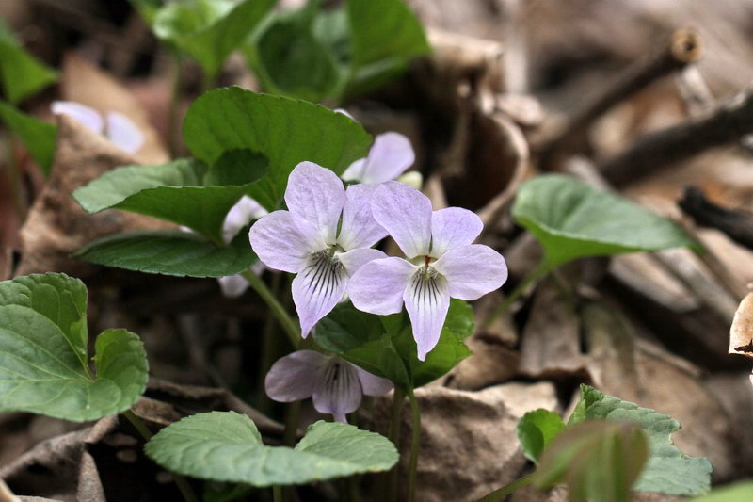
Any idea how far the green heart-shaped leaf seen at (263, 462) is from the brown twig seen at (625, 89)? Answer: 121 mm
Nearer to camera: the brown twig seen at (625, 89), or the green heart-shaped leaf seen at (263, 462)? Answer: the green heart-shaped leaf
